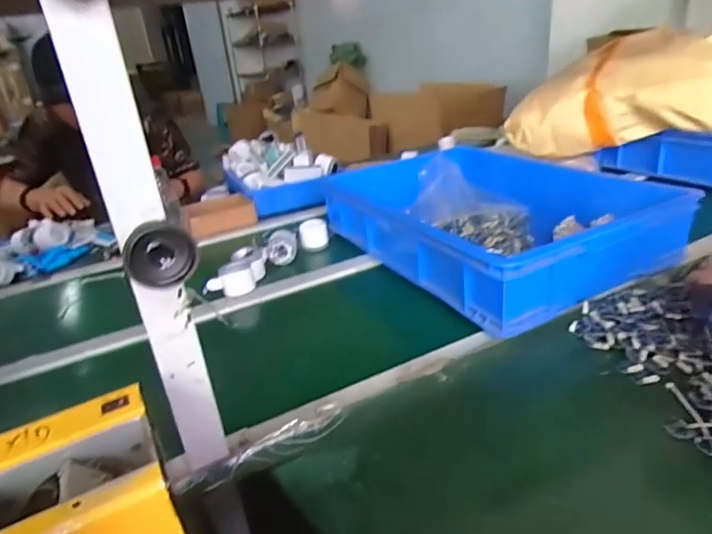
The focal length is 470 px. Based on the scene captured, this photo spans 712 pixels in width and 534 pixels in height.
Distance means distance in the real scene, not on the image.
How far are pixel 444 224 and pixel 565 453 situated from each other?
0.48 meters

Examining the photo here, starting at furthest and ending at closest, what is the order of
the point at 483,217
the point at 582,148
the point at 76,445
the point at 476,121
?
the point at 476,121
the point at 582,148
the point at 483,217
the point at 76,445

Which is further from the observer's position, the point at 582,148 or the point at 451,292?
the point at 582,148

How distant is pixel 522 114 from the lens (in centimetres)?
120.0

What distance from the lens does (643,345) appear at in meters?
0.60

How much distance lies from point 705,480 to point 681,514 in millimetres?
41

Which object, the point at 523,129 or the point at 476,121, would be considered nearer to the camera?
the point at 523,129

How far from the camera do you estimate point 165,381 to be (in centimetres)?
43.6

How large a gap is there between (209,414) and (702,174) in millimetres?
1151

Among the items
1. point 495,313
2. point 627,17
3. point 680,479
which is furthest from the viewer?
point 627,17

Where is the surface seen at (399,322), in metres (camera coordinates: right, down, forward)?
(0.090, 0.113, 0.973)

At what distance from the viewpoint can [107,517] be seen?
0.30 meters

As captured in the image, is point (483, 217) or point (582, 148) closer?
point (483, 217)

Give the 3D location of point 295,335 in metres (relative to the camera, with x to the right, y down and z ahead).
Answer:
(-0.103, 0.115, 0.796)

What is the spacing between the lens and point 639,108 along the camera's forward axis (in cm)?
106.5

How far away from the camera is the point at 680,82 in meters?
1.04

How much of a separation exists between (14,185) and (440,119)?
1.81 metres

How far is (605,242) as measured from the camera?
64.9cm

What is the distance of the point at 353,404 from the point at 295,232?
523 mm

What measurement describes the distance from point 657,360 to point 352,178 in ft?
2.01

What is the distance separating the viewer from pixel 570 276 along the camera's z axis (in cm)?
66.2

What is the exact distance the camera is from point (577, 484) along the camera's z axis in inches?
18.93

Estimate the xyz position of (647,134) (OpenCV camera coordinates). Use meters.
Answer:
(0.705, -0.320, 1.143)
